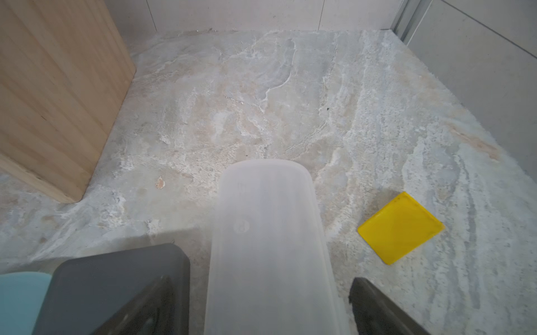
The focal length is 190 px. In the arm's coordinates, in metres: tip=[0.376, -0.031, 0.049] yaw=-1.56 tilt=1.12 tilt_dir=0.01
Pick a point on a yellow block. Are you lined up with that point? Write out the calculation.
Yellow block: pixel (403, 225)
Going straight down, the gripper lands at: (261, 295)
Offset right in the image ≈ 0.097 m
Offset up in the image ≈ 0.037 m
Image right, in the arm's axes = (cos(yaw), sin(yaw)) = (cos(-1.56), sin(-1.56)) = (0.011, -1.000)
Image up, in the arm's axes = (-sin(yaw), cos(yaw)) = (1.000, 0.011)
Move = offset right × image right + offset up × image up = 0.097 × (0.011, -1.000) + 0.037 × (1.000, 0.011) = (0.038, -0.097) m
Target = tip + move = (0.376, -0.031) + (0.038, -0.097) = (0.414, -0.128) m
Length of the move = √(0.038² + (-0.097)²) = 0.104 m
Lined up (within 0.02 m)? 0.104 ≥ 0.02, so no
